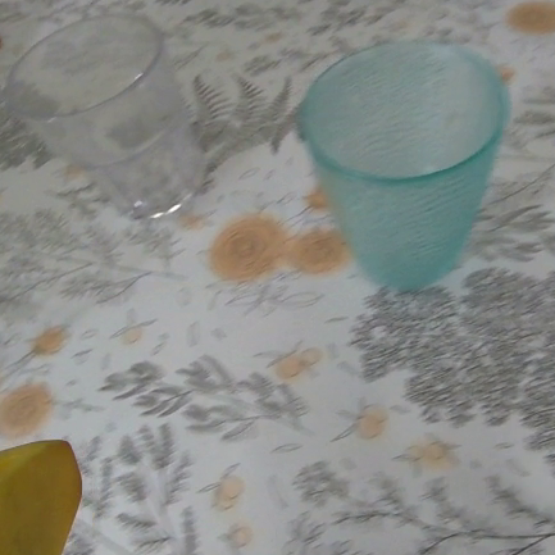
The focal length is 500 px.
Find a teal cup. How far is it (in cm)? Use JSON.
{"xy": [401, 123], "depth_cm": 23.0}
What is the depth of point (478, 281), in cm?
25.3
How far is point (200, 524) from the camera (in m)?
0.212
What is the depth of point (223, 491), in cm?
21.7
